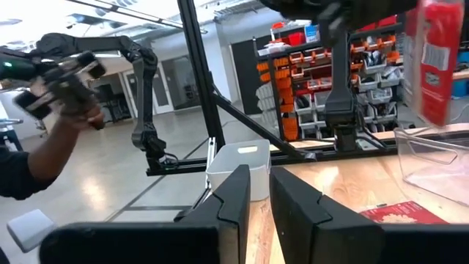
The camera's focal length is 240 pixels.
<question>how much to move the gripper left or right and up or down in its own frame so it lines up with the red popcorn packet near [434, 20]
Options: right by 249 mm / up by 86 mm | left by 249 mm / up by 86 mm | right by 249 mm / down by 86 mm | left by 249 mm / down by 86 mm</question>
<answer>right by 249 mm / up by 86 mm</answer>
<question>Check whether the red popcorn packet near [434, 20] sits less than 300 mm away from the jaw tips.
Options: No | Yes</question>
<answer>No</answer>
